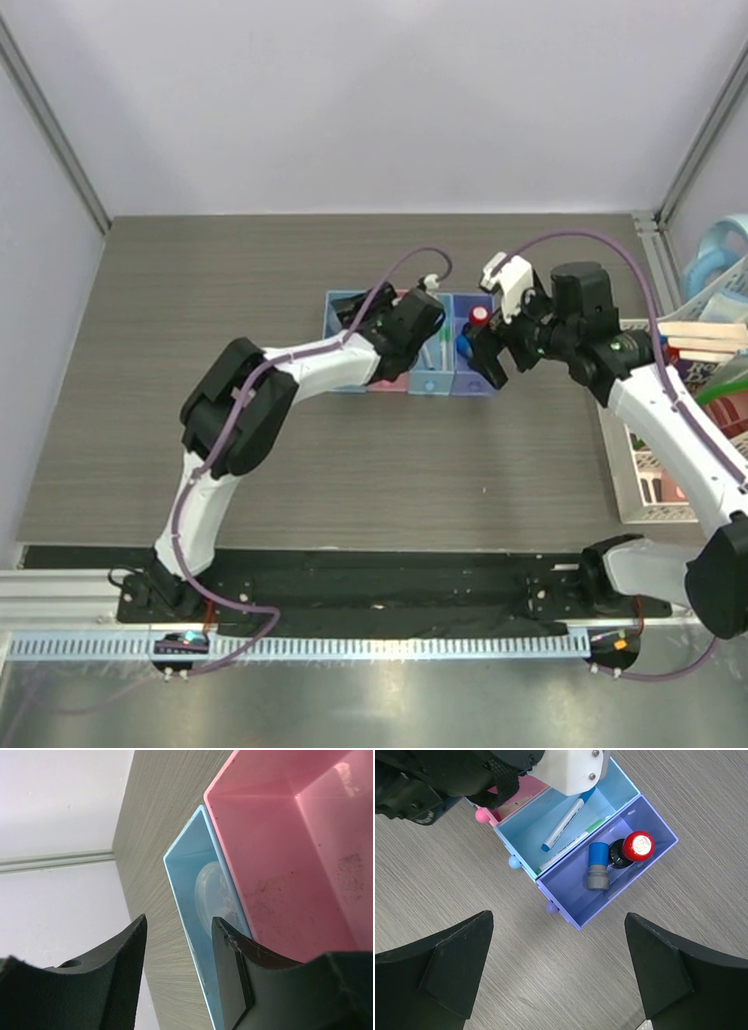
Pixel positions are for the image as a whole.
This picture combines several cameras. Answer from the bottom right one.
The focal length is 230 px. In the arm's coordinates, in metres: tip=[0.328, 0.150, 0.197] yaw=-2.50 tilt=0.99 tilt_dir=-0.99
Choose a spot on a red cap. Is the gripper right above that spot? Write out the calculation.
Red cap: pixel (638, 846)
Where the gripper would land: (548, 916)
Gap right in the image: about 0.101 m
Gap up in the image: about 0.082 m
Image right, in the arm's axes = (cos(yaw), sin(yaw)) = (cos(-2.50), sin(-2.50)) = (-0.801, -0.598)
Image up, in the arm's axes = (-sin(yaw), cos(yaw)) = (0.598, -0.801)
Move = gap right * image right + gap up * image up = 0.101 * (-0.801, -0.598) + 0.082 * (0.598, -0.801) = (-0.032, -0.126) m
Target = tip + move = (0.328, 0.150) + (-0.032, -0.126) = (0.296, 0.024) m
Distance to move = sqrt((-0.032)^2 + (-0.126)^2) = 0.130 m
Lined up (within 0.02 m)? 0.130 >= 0.02, so no
